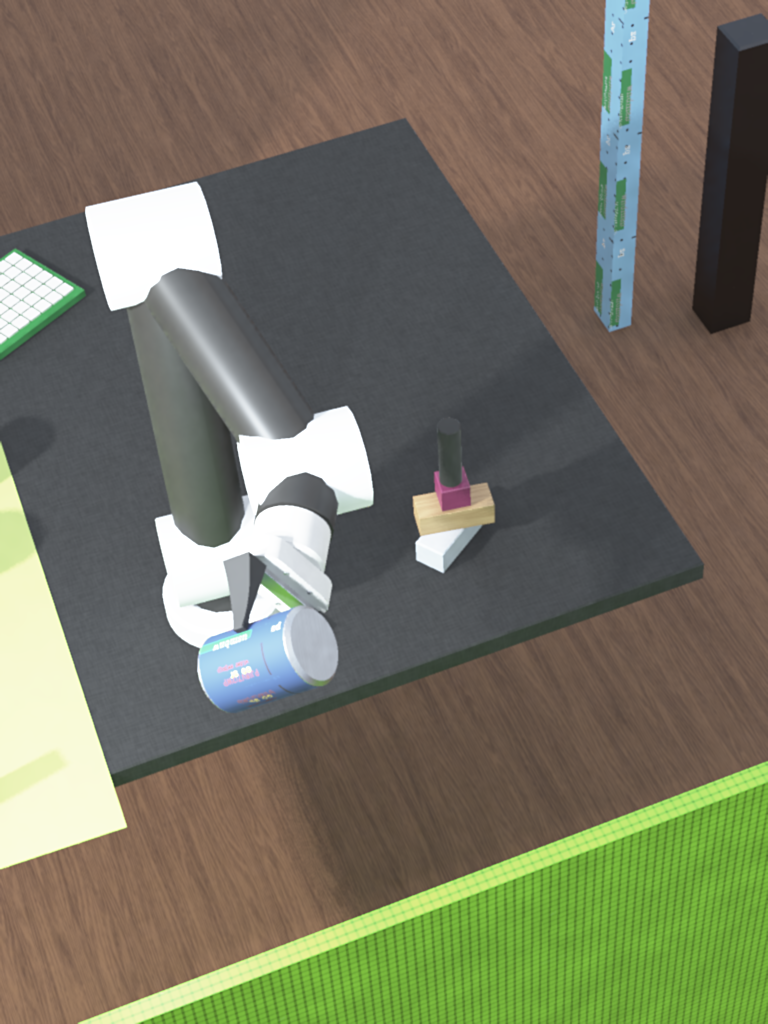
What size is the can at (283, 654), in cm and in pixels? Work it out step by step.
True span ≈ 12.6 cm
Edges: (201, 682), (334, 637)
Apparent span = sqrt((334 - 201)^2 + (682 - 637)^2) = 140 px
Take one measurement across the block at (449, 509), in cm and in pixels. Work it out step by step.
True span ≈ 8.8 cm
Edges: (415, 516), (493, 502)
Apparent span = sqrt((493 - 415)^2 + (516 - 502)^2) = 79 px
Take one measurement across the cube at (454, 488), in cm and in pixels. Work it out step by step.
True span ≈ 3.6 cm
Edges: (436, 492), (469, 485)
Apparent span = sqrt((469 - 436)^2 + (492 - 485)^2) = 34 px
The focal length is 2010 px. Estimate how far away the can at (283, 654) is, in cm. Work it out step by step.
Distance from the camera = focal length * true span / apparent span = 2010 * 12.6 / 140 = 180.9 cm
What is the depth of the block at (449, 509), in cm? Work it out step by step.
Distance from the camera = focal length * true span / apparent span = 2010 * 8.8 / 79 = 223.9 cm
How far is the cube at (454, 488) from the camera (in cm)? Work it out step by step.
Distance from the camera = focal length * true span / apparent span = 2010 * 3.6 / 34 = 212.8 cm
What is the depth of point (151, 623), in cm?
221.2
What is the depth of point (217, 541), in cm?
210.0
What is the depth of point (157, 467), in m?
2.365
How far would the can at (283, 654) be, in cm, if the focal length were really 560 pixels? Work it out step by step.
Distance from the camera = focal length * true span / apparent span = 560 * 12.6 / 140 = 50.4 cm
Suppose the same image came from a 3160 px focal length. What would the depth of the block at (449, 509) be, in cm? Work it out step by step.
Distance from the camera = focal length * true span / apparent span = 3160 * 8.8 / 79 = 352.0 cm
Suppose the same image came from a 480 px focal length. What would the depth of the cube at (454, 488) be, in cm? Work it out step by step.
Distance from the camera = focal length * true span / apparent span = 480 * 3.6 / 34 = 50.8 cm
